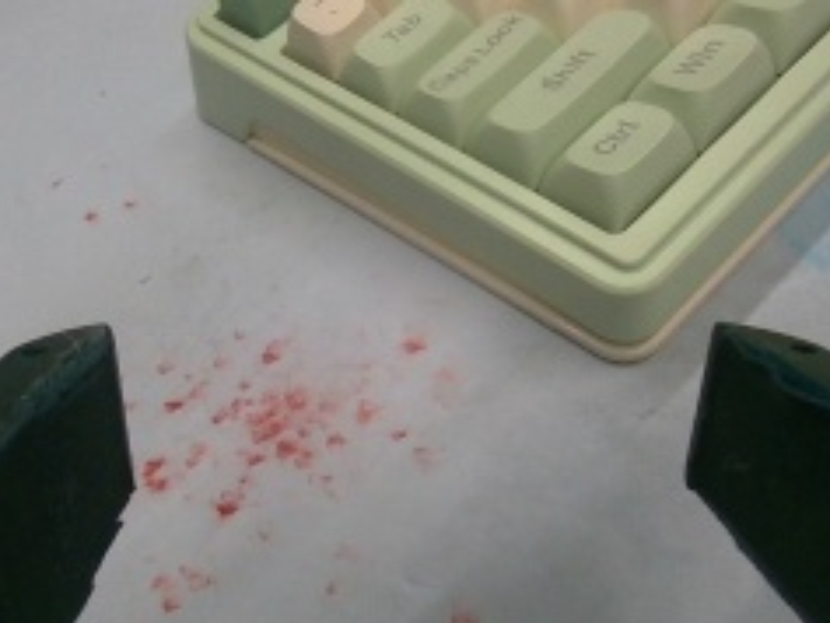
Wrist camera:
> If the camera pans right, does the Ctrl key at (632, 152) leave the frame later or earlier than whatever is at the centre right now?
later
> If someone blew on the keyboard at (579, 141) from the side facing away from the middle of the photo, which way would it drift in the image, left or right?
left
